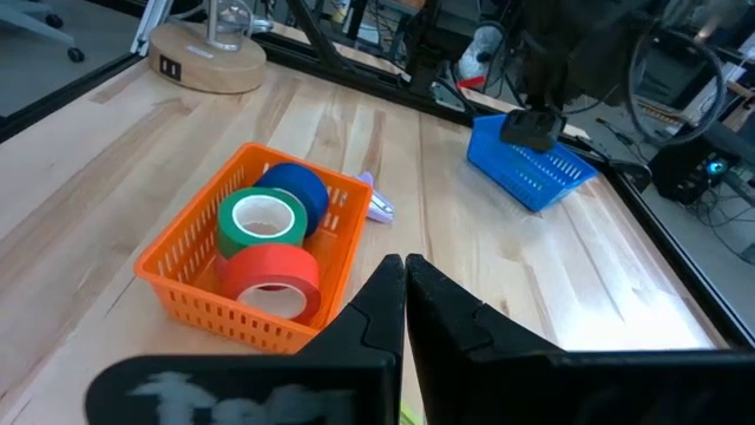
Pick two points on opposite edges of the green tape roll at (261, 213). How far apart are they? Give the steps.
Physical size ≈ 6.2 cm
Opposite edges: (218, 226), (305, 211)
Size in pixels = √((305 − 218)² + (226 − 211)²) = 88 px
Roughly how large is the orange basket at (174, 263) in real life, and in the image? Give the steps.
Physical size ≈ 11.2 cm
Opposite edges: (176, 218), (347, 277)
Size in pixels = √((347 − 176)² + (277 − 218)²) = 181 px
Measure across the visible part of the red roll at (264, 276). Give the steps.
Physical size ≈ 5.7 cm
Opposite edges: (227, 267), (319, 289)
Size in pixels = √((319 − 227)² + (289 − 267)²) = 95 px
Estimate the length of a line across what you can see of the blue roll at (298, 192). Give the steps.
Physical size ≈ 5.5 cm
Opposite edges: (272, 167), (323, 216)
Size in pixels = √((323 − 272)² + (216 − 167)²) = 71 px
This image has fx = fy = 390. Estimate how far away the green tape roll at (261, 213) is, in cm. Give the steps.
Depth = focal length × physical size ÷ size in pixels = 390 × 6.2 ÷ 88 = 27.5 cm
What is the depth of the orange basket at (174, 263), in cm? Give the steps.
Depth = focal length × physical size ÷ size in pixels = 390 × 11.2 ÷ 181 = 24.1 cm
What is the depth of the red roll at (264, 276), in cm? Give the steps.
Depth = focal length × physical size ÷ size in pixels = 390 × 5.7 ÷ 95 = 23.4 cm
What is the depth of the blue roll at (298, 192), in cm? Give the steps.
Depth = focal length × physical size ÷ size in pixels = 390 × 5.5 ÷ 71 = 30.2 cm
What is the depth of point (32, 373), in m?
0.201
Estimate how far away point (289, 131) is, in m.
0.453
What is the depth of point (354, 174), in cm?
43.1
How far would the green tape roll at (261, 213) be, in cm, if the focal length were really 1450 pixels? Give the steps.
Depth = focal length × physical size ÷ size in pixels = 1450 × 6.2 ÷ 88 = 102.2 cm
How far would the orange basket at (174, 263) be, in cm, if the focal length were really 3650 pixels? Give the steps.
Depth = focal length × physical size ÷ size in pixels = 3650 × 11.2 ÷ 181 = 225.9 cm
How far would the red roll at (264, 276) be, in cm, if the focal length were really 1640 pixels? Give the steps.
Depth = focal length × physical size ÷ size in pixels = 1640 × 5.7 ÷ 95 = 98.4 cm
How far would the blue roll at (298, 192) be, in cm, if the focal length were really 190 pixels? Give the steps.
Depth = focal length × physical size ÷ size in pixels = 190 × 5.5 ÷ 71 = 14.7 cm
